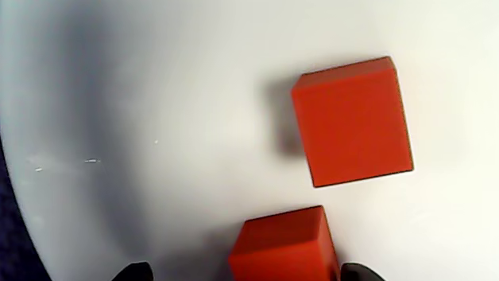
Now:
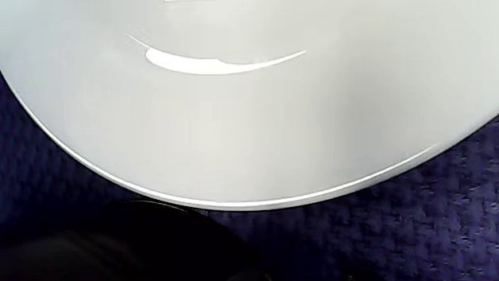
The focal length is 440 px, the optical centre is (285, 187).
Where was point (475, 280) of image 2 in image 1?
out of view
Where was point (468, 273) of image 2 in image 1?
out of view
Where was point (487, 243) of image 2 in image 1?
out of view
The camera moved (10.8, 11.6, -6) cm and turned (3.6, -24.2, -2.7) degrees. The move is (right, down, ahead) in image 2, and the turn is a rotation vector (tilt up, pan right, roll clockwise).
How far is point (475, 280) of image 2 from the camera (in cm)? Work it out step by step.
In image 1: out of view, so can't triangulate
Depth ≈ 12.1 cm
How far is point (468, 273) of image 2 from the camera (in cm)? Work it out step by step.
In image 1: out of view, so can't triangulate
Depth ≈ 12.2 cm
